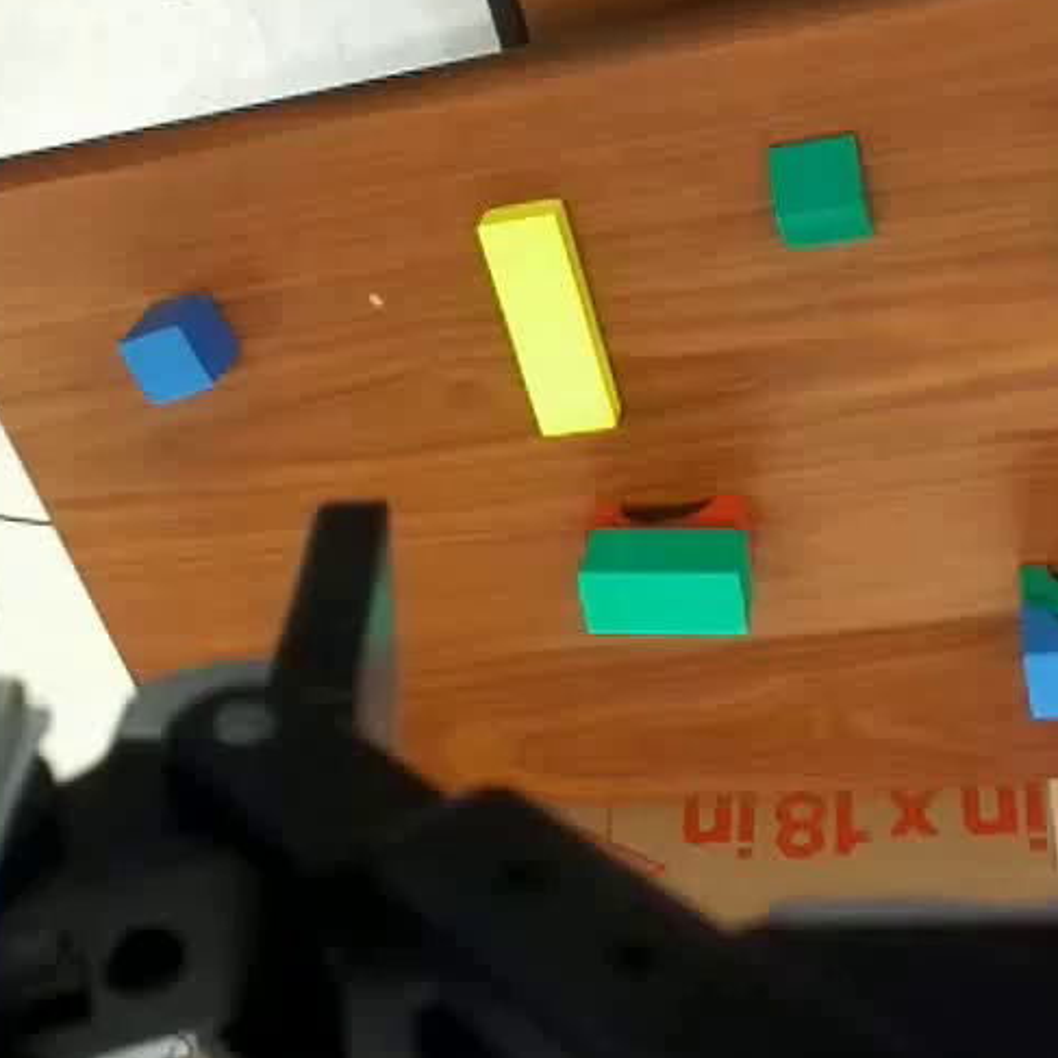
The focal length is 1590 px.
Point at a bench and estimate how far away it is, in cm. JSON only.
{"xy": [909, 398], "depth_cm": 58.8}
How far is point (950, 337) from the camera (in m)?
0.571
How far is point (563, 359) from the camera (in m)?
0.584
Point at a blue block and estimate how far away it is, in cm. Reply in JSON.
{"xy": [177, 348], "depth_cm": 61.0}
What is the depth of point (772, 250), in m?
0.567
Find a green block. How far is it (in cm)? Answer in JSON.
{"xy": [663, 585], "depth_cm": 59.7}
